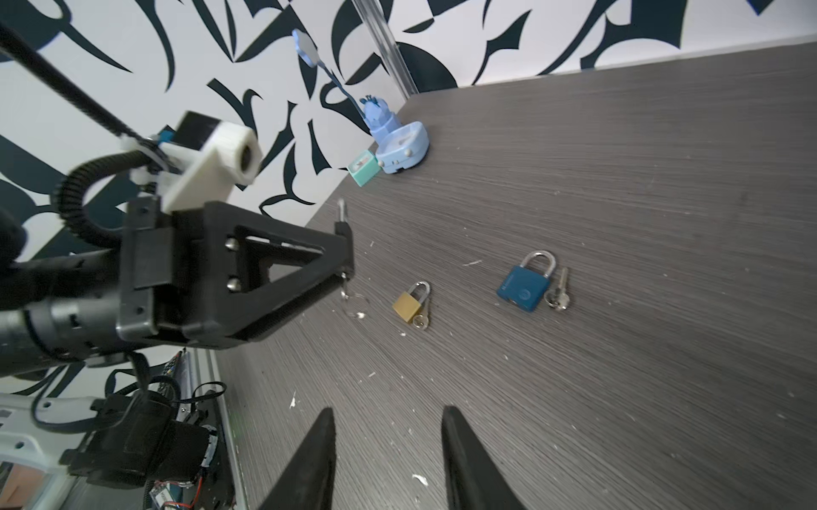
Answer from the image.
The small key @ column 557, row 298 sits two hundred sixty-nine millimetres from the camera.
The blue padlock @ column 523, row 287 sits two hundred eighty-two millimetres from the camera.
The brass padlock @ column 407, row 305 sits three hundred fifty-seven millimetres from the camera.
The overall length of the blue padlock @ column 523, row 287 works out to sixty-five millimetres.
